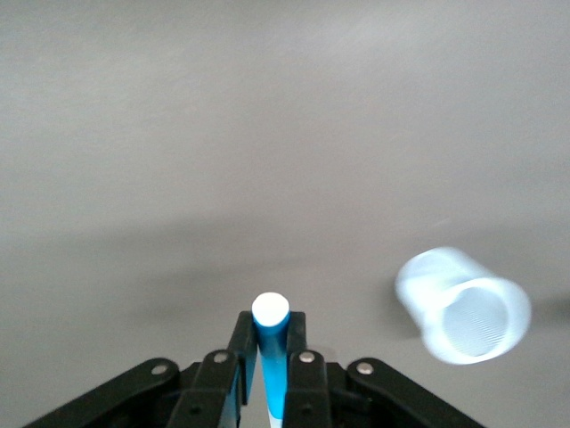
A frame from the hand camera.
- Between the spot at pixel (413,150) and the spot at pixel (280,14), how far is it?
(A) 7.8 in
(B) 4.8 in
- (A)
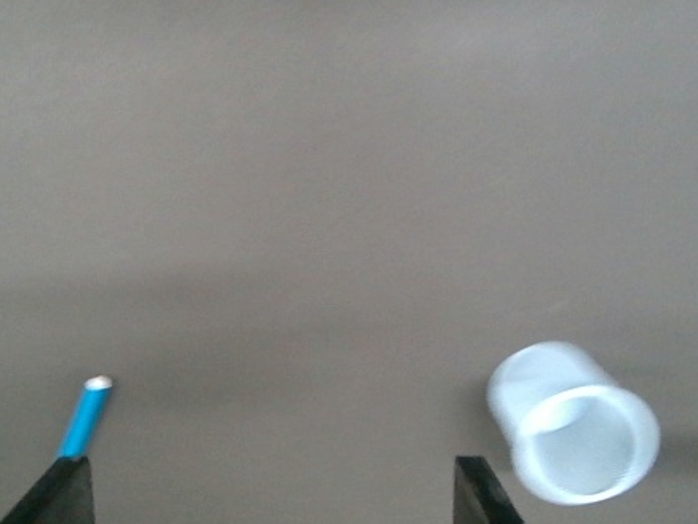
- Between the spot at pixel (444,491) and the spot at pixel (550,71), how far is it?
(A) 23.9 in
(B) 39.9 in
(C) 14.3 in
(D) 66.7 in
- (C)
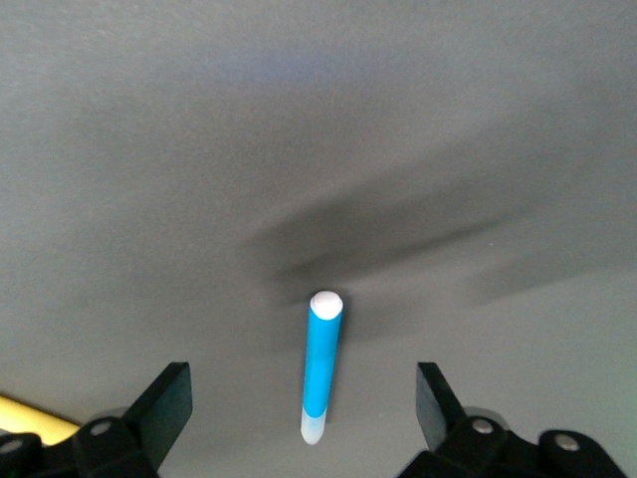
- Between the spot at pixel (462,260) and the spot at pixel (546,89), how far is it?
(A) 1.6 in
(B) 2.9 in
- (B)
